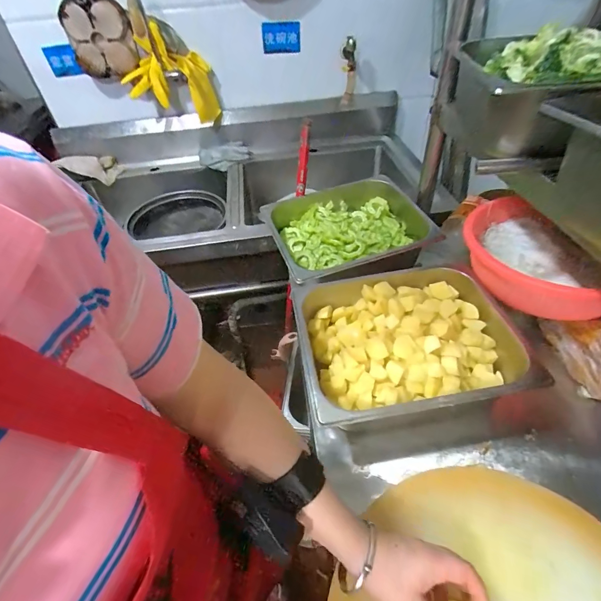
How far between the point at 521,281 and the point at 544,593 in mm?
345

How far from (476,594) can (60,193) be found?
44.2cm

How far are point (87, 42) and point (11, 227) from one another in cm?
124.6

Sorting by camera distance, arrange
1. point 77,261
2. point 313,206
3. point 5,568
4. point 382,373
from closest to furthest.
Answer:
point 5,568 → point 77,261 → point 382,373 → point 313,206

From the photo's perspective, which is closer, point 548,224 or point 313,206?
point 548,224

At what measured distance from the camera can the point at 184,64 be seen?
109.7 cm

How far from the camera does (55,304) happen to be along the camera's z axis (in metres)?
0.16

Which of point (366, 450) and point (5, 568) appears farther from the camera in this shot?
point (366, 450)

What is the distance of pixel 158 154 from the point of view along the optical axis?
1.27 m

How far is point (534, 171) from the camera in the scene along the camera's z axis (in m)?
0.38

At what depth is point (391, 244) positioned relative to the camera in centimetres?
72.2

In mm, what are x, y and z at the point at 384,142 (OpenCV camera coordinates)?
(330, -622, 1355)

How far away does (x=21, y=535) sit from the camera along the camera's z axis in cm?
13.5

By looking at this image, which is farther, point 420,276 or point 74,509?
point 420,276

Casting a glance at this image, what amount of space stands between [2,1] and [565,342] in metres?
1.57

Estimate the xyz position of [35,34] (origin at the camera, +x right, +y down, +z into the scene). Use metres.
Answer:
(-0.770, -0.774, 1.002)

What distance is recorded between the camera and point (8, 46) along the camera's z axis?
102.1cm

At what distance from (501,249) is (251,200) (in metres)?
0.94

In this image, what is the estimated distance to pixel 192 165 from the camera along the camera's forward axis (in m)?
1.30

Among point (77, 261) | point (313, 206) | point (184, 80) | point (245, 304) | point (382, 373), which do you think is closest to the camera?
point (77, 261)

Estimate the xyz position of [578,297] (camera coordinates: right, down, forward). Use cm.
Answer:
(36.0, -0.3, 44.7)

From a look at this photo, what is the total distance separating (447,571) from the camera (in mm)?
310

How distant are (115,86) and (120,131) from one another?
13.7cm
